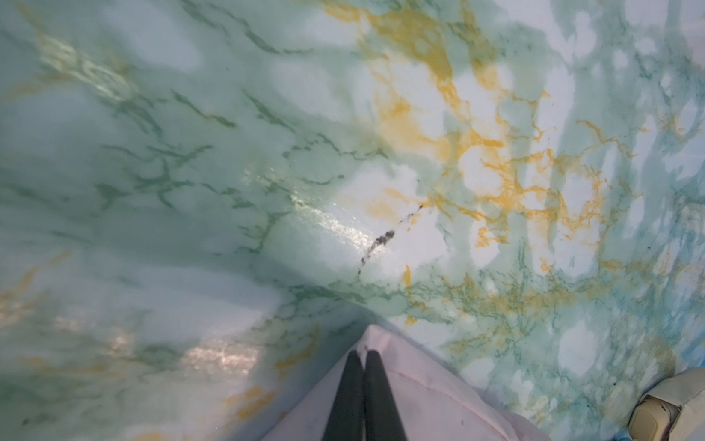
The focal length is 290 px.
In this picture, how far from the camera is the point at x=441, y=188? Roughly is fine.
The camera is separated from the point at x=441, y=188 by 0.12 metres.
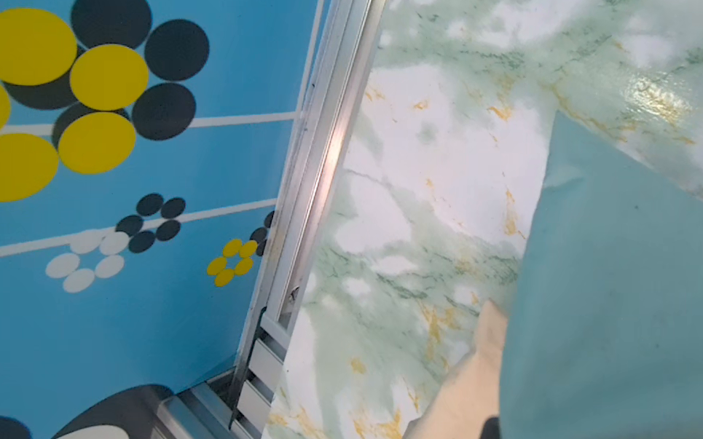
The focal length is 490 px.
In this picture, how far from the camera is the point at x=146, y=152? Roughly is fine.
The camera is separated from the point at x=146, y=152 by 0.27 metres.
